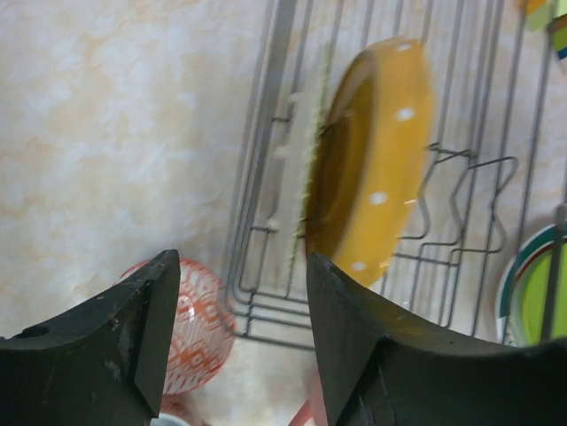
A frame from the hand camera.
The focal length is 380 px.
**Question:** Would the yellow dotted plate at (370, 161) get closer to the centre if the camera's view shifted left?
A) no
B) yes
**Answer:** A

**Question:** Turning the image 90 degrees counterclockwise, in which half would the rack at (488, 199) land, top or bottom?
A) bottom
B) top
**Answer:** B

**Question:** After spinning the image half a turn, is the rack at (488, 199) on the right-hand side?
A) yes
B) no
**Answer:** B

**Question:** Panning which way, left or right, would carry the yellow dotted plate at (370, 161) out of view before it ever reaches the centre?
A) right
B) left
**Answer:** B

